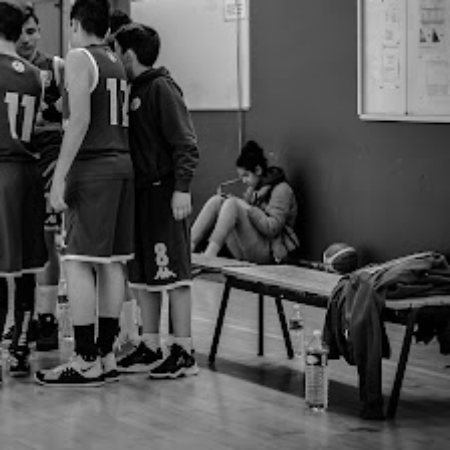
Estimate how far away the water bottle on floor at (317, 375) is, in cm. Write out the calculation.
Endpoints: (316, 329), (316, 410)
Actual size ≈ 36.1 cm
Size in the image = 410 − 329 = 81 px
Focal length ≈ 1510 px
Distance = focal length × actual size ÷ size in the image = 1510 × 36.1 ÷ 81 = 673.0 cm
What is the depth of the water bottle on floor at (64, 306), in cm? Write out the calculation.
Endpoints: (61, 279), (68, 341)
Actual size ≈ 36.6 cm
Size in the image = √((68 − 61)² + (341 − 279)²) = 62 px
Distance = focal length × actual size ÷ size in the image = 1510 × 36.6 ÷ 62 = 891.4 cm
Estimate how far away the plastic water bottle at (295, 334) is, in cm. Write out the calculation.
Endpoints: (293, 304), (293, 358)
Actual size ≈ 29.2 cm
Size in the image = 358 − 304 = 54 px
Distance = focal length × actual size ÷ size in the image = 1510 × 29.2 ÷ 54 = 816.5 cm
